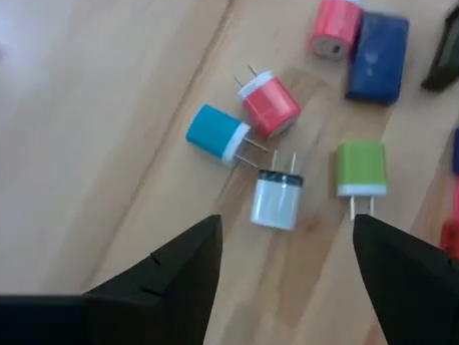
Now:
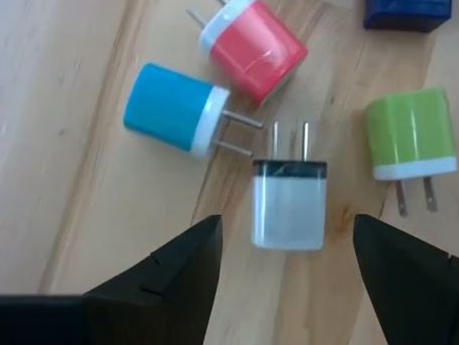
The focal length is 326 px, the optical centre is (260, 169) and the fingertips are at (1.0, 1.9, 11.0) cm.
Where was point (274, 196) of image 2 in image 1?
[268, 192]
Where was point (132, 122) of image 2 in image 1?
[190, 137]
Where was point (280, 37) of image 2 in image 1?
[285, 100]
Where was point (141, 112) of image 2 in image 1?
[197, 131]
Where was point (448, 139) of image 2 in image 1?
[382, 173]
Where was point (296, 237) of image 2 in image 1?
[278, 219]
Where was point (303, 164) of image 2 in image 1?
[288, 176]
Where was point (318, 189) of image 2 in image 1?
[296, 192]
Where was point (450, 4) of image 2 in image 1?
[397, 92]
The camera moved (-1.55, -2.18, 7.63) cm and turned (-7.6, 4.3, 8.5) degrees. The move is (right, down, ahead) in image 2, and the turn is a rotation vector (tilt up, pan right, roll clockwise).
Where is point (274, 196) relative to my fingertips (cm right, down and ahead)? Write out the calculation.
Same point in image 1: (268, 192)
Lens distortion: small
With the camera's turn undone = (268, 192) rotated by (7.6, -4.3, -8.5) degrees = (244, 149)
Parallax in y = 149 - 196 = -47 px
Pixels from centre = 149 - 169 = -20 px
Depth = (focal length * move down - pixels from centre * move ahead) / parallax = (326 * (-2.18) - (-20) * 7.63) / (-47) = (-710.68 - (-152.6)) / (-47) = -558.08 / (-47) = 11.9 cm
Right of the camera = (x - centre x) * depth / focal length = (274 - 260) * 11.9 / 326 = 0.5 cm
Down from the camera = (y - centre y) * depth / focal length = (196 - 169) * 11.9 / 326 = 1.0 cm
From the fingertips = (right, down, depth) - fingertips = (0.5, 1.0, 11.9) - (1.0, 1.9, 11.0) = (-0.5, -0.9, 0.9) cm
Between the fingers? maybe
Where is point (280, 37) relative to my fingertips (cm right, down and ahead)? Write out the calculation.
Same point in image 1: (285, 100)
Lens distortion: small
With the camera's turn undone = (285, 100) rotated by (7.6, -4.3, -8.5) degrees = (247, 52)
Parallax in x = 247 - 280 = -33 px
Pixels from centre = 247 - 260 = -13 px
Depth = (focal length * move right - pixels from centre * move ahead) / parallax = (326 * (-1.55) - (-13) * 7.63) / (-33) = (-505.3 - (-99.19)) / (-33) = -406.11 / (-33) = 12.3 cm
Right of the camera = (x - centre x) * depth / focal length = (280 - 260) * 12.3 / 326 = 0.8 cm
Down from the camera = (y - centre y) * depth / focal length = (37 - 169) * 12.3 / 326 = -5.0 cm
From the fingertips = (right, down, depth) - fingertips = (0.8, -5.0, 12.3) - (1.0, 1.9, 11.0) = (-0.2, -6.9, 1.3) cm
Between the fingers? no
